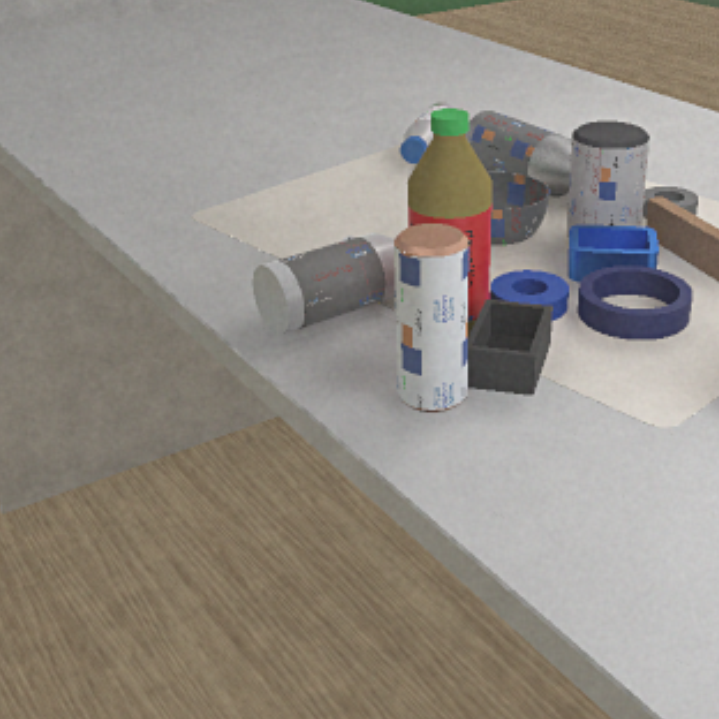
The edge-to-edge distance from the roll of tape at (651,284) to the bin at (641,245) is 1.2cm.
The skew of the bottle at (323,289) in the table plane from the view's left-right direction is 34°.
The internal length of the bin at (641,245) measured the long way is 6.6cm.
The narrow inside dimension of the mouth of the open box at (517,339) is 4.4cm.
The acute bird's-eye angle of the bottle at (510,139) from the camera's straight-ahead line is 33°.
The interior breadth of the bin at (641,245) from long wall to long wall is 4.8cm.
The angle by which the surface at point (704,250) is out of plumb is 0°.
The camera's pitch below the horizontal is 29°.
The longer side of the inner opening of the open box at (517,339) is 7.5cm.
